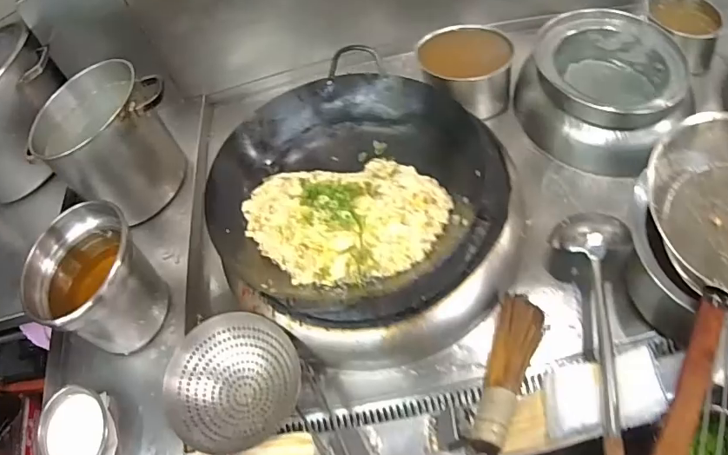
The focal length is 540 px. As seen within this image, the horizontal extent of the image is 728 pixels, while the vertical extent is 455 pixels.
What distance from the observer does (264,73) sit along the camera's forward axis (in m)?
1.306

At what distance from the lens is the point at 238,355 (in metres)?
0.853

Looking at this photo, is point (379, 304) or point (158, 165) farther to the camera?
point (158, 165)

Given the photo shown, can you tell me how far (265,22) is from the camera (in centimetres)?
114.7

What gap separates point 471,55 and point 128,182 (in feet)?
2.433

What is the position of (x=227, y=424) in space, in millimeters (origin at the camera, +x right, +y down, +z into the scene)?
(-220, 314, 802)

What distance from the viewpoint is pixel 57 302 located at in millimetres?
864

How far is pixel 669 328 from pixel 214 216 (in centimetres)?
75.1

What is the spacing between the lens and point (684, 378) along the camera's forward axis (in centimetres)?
50.5

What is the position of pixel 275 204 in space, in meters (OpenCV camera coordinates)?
(-0.140, -0.037, 0.845)

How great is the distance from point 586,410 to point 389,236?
14.50 inches

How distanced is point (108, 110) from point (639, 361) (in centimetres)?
106.8

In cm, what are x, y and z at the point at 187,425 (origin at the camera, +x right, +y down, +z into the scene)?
(-28.4, 31.3, 78.4)

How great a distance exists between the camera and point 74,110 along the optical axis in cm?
98.0

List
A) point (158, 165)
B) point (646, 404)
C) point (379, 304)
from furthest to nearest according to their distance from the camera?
point (158, 165)
point (379, 304)
point (646, 404)

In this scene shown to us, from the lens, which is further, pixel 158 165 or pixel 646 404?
pixel 158 165

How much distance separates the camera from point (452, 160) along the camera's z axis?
2.541 ft

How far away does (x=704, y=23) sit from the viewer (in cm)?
96.9

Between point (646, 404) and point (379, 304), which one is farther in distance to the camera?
point (379, 304)

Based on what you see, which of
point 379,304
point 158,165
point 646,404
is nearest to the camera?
point 646,404

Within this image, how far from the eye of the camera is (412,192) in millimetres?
819

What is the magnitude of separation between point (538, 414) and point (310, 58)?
3.188ft

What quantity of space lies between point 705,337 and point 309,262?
21.86 inches
